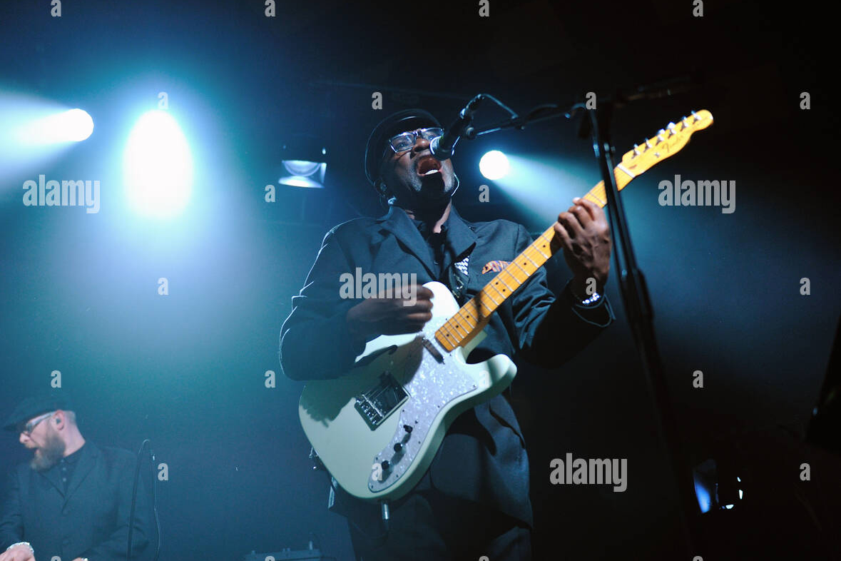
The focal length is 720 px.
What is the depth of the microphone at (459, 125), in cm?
230.5
